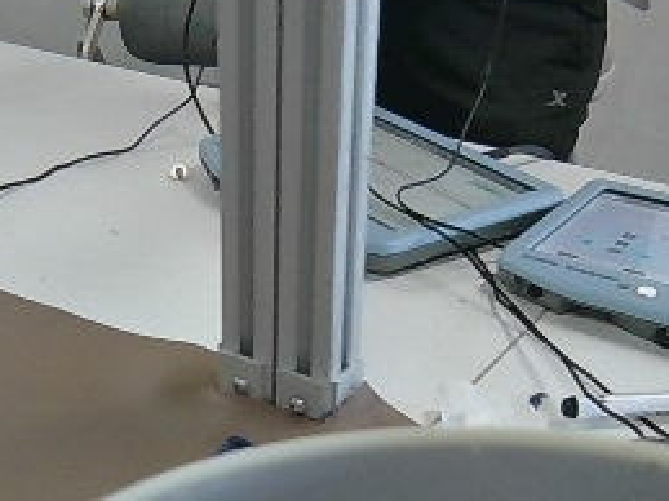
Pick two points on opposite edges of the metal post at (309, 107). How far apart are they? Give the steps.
True size ≈ 6.6 cm
Endpoints: (221, 105), (373, 109)
Size in pixels = √((373 - 221)² + (109 - 105)²) = 152 px
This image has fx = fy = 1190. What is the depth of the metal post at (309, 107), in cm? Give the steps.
Depth = focal length · true size / size in pixels = 1190 · 6.6 / 152 = 51.7 cm
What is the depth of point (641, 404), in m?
0.78
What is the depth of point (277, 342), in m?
0.56
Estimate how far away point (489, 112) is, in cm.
142.2
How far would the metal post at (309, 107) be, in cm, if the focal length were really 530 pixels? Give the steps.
Depth = focal length · true size / size in pixels = 530 · 6.6 / 152 = 23.0 cm
